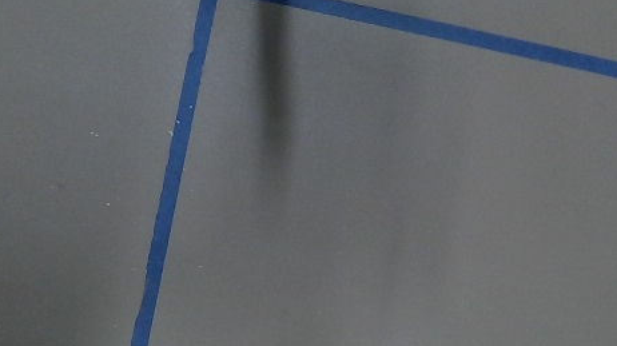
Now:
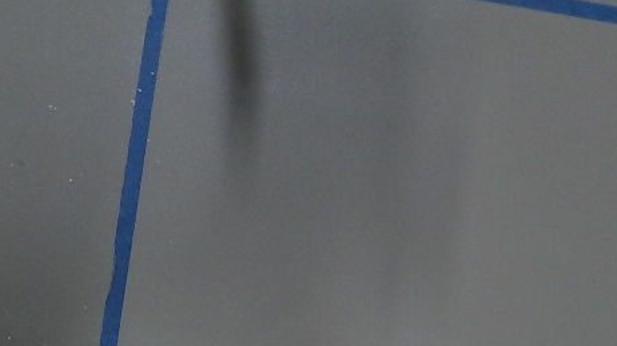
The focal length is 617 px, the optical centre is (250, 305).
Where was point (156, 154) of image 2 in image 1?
[191, 183]
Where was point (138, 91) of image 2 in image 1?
[176, 122]
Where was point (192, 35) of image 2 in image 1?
[230, 72]
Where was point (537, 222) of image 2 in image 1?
[548, 264]
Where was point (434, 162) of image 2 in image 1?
[454, 203]
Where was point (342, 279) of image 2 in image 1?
[362, 310]
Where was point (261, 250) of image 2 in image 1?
[286, 279]
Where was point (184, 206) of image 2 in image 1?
[215, 233]
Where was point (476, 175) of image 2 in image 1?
[492, 217]
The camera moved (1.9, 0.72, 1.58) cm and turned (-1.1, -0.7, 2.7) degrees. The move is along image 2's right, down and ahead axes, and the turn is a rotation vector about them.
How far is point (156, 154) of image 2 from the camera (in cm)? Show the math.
Match in image 1: (191, 183)
Lens distortion: small
Corrected for the turn = (191, 183) rotated by (1.1, 0.7, -2.7) degrees = (192, 174)
Parallax in x = 192 - 156 = 36 px
Pixels from centre = 192 - 250 = -58 px
Depth = (focal length * move right - pixels from centre * move ahead) / parallax = (617 * 1.9 - (-58) * 1.58) / 36 = (1172.3 - (-91.64)) / 36 = 1263.94 / 36 = 35.1 cm
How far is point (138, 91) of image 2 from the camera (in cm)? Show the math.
Match in image 1: (176, 122)
Lens distortion: small
Corrected for the turn = (176, 122) rotated by (1.1, 0.7, -2.7) degrees = (174, 113)
Parallax in x = 174 - 138 = 36 px
Pixels from centre = 174 - 250 = -76 px
Depth = (focal length * move right - pixels from centre * move ahead) / parallax = (617 * 1.9 - (-76) * 1.58) / 36 = (1172.3 - (-120.08)) / 36 = 1292.38 / 36 = 35.9 cm
